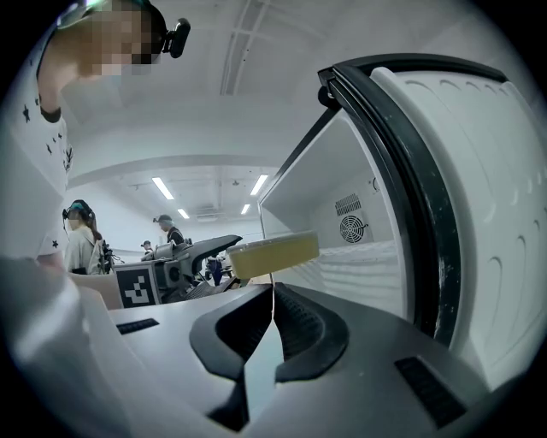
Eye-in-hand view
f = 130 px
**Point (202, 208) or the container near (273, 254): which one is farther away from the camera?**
Point (202, 208)

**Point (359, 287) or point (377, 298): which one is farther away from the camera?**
Point (359, 287)

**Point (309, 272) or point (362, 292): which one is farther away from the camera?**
Point (309, 272)

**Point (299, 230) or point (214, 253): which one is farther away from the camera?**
Point (299, 230)

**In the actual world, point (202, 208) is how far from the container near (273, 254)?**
481.8 cm

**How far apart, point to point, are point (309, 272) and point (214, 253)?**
38.2 cm

